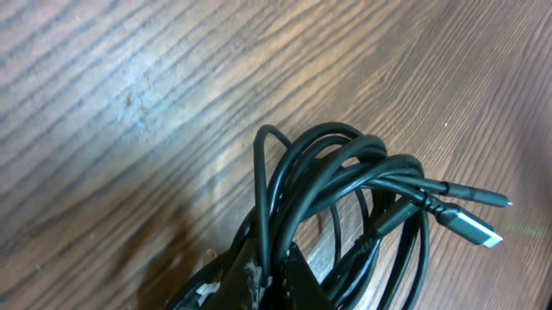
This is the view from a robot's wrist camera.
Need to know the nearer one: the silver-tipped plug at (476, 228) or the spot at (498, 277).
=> The silver-tipped plug at (476, 228).
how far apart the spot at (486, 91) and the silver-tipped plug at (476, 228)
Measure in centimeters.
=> 19.6 centimeters.
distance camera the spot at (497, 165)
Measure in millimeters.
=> 253 millimeters.
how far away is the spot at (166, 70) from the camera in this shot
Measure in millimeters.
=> 140 millimeters.
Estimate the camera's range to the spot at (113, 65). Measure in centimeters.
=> 13.0 centimeters.
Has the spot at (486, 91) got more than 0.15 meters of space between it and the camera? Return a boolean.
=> True
